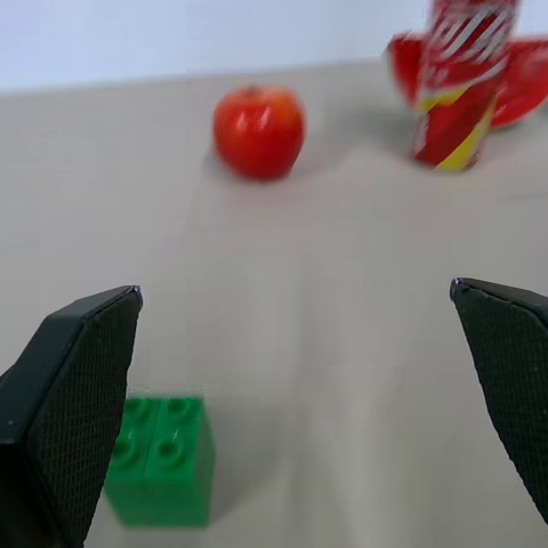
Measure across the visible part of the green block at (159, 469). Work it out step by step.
Real size ~ 4.4 cm
Opposite edges: (159, 397), (159, 525)
Size in pixels = 525 - 397 = 128 px
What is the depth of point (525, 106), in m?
0.35
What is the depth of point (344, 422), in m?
0.19
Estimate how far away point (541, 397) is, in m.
0.07
